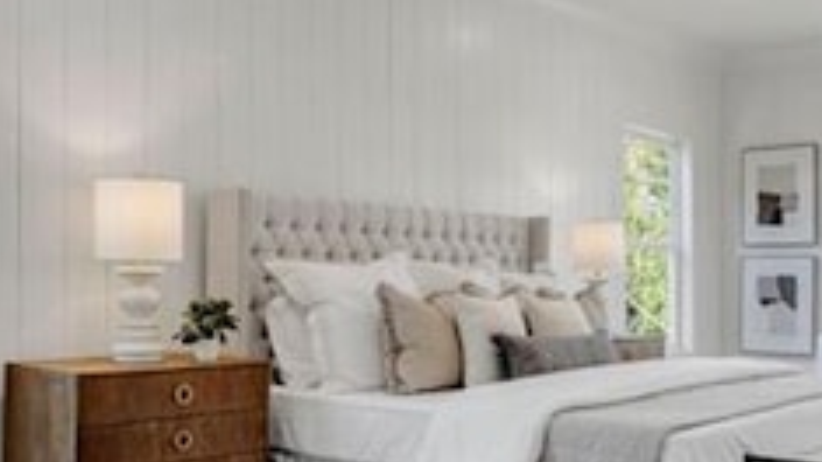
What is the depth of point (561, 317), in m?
4.871
